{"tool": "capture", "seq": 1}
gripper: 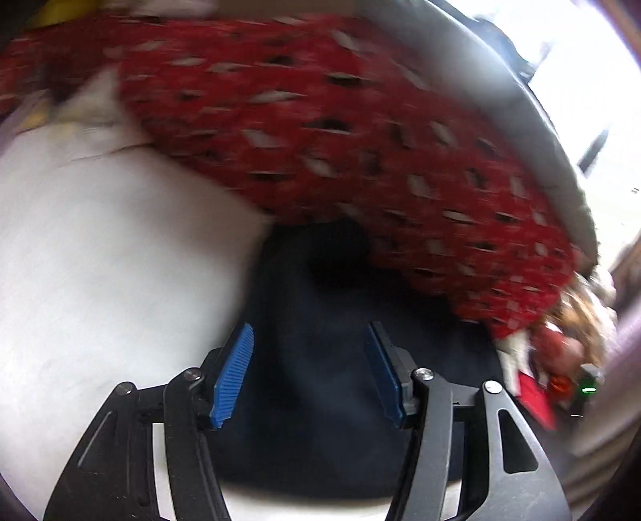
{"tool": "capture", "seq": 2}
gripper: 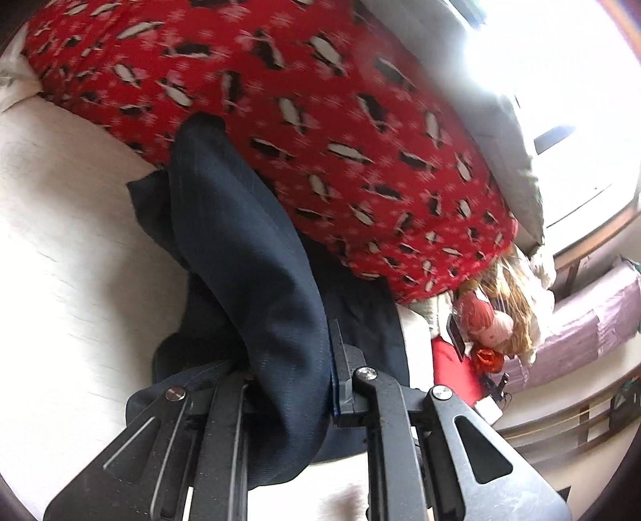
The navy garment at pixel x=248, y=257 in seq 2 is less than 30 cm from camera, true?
Yes.
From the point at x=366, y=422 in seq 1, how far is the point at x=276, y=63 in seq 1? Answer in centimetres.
Approximately 37.3 cm.
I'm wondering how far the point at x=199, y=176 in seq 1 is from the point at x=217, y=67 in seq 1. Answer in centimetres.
It comes to 15.8 cm.
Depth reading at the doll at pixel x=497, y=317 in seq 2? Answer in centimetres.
I'd estimate 65.0 cm.
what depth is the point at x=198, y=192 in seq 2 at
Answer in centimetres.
Depth: 10.6 cm.
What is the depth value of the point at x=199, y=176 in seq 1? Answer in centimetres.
About 31.0 cm from the camera.
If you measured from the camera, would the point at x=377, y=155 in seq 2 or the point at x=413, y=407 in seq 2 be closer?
Looks like the point at x=413, y=407 in seq 2.
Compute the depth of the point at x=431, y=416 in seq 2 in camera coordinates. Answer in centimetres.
It's roughly 6.1 cm from the lens.
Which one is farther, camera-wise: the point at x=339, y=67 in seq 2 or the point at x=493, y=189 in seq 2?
I think the point at x=493, y=189 in seq 2.
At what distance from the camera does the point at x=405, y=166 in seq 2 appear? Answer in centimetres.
I'd estimate 26.7 cm.
